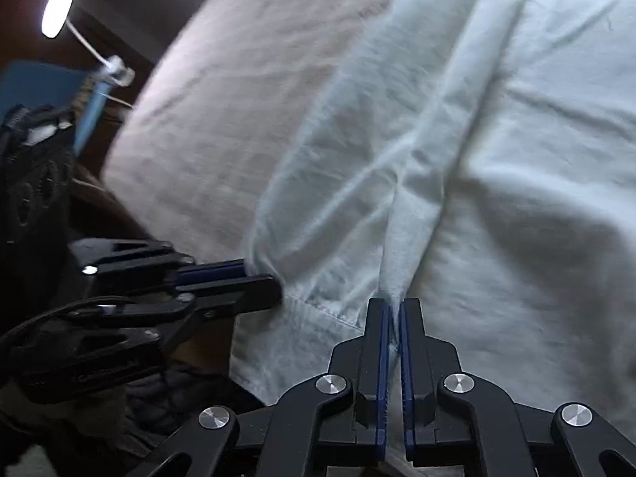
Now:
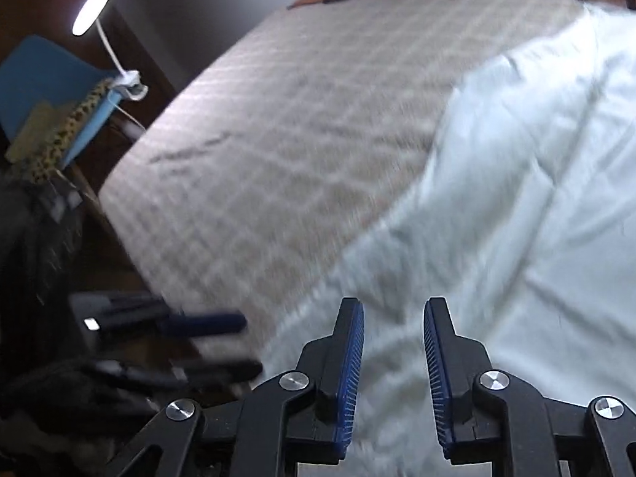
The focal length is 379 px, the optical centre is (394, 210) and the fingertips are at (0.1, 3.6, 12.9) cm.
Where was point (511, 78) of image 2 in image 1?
out of view
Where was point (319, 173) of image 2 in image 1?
[289, 65]
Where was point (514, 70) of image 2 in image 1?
out of view
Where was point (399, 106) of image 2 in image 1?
out of view
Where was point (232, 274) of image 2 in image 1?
[216, 185]
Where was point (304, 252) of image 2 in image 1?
[279, 138]
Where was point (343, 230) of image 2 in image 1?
[313, 102]
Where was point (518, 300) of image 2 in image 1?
[504, 112]
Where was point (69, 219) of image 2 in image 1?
[51, 149]
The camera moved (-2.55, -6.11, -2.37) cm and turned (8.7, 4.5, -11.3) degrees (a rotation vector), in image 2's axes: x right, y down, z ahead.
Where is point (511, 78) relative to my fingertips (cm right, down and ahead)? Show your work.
Same point in image 1: out of view, so can't triangulate
Estimated depth: about 30.1 cm
Right of the camera: about 10.1 cm
Down from the camera: about -11.4 cm
From the fingertips = (right, down, depth) - fingertips = (10.1, -11.4, 30.1) - (0.1, 3.6, 12.9) = (10.0, -15.0, 17.2) cm
If I closed now, would that point be between the fingertips? no
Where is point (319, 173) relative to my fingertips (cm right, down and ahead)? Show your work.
Same point in image 1: (289, 65)
Lens distortion: too large to triangulate
Estimated depth: about 32.9 cm
Right of the camera = (x - centre x) * depth / focal length = (319 - 394) * 32.9 / 379 = -6.5 cm
Down from the camera = (y - centre y) * depth / focal length = (173 - 210) * 32.9 / 379 = -3.2 cm
From the fingertips = (right, down, depth) - fingertips = (-6.5, -3.2, 32.9) - (0.1, 3.6, 12.9) = (-6.6, -6.8, 20.0) cm
If I closed now, would that point be between the fingertips? no
